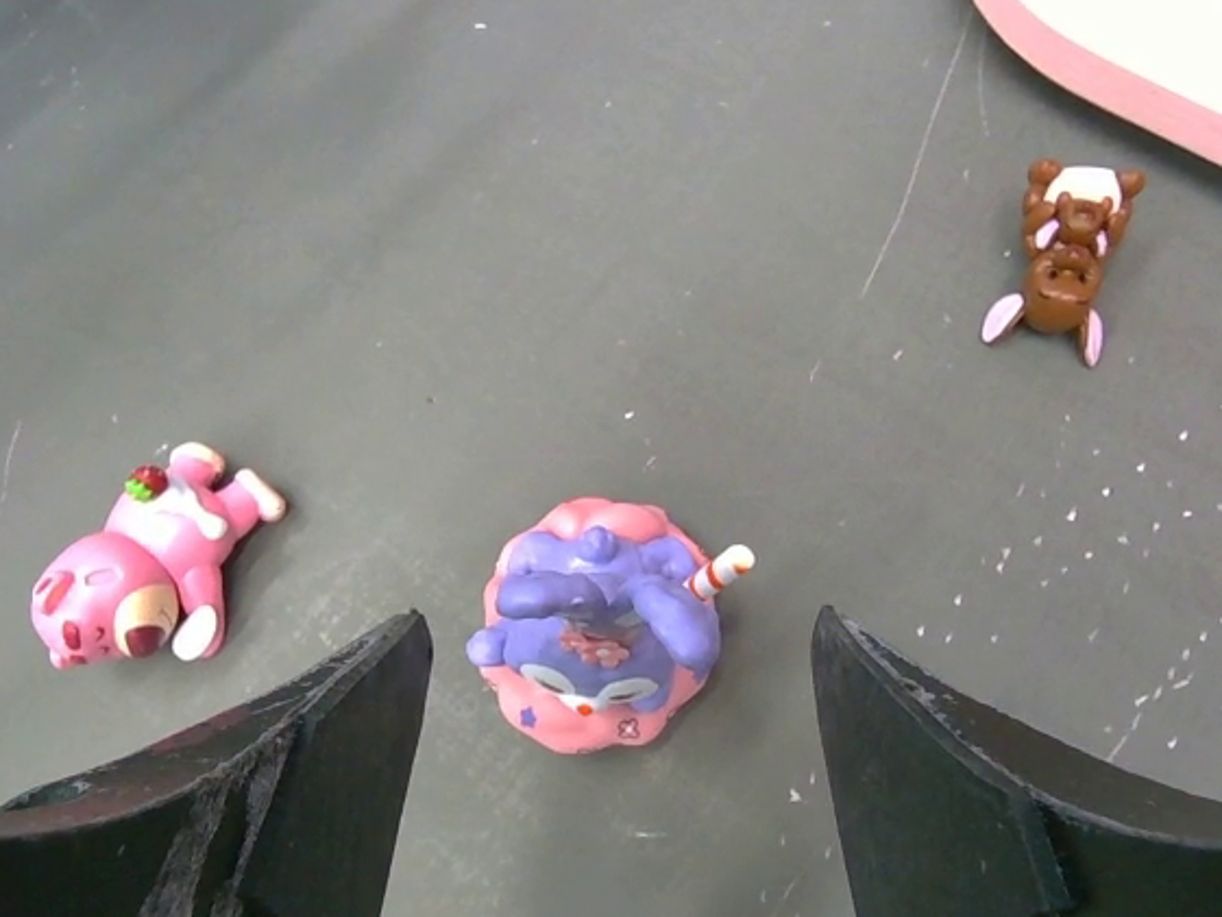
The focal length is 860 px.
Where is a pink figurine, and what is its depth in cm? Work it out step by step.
Location: (112, 597)
Edge pixels: (81, 666), (254, 475)
Size in the image = √((254 − 81)² + (666 − 475)²) = 258 px
Actual size ≈ 6.3 cm
Depth = focal length × actual size / size in the image = 860 × 6.3 / 258 = 21.0 cm
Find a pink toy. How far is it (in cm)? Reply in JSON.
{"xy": [595, 645], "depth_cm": 16.0}
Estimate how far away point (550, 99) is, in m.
0.29
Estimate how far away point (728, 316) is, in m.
0.25
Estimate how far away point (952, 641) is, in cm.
21.4
